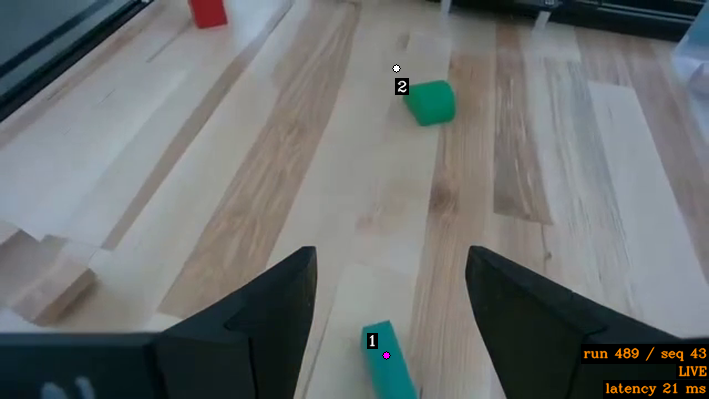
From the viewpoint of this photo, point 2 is 0.333 m away.
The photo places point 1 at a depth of 0.161 m.
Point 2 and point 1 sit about 0.261 m from each other.
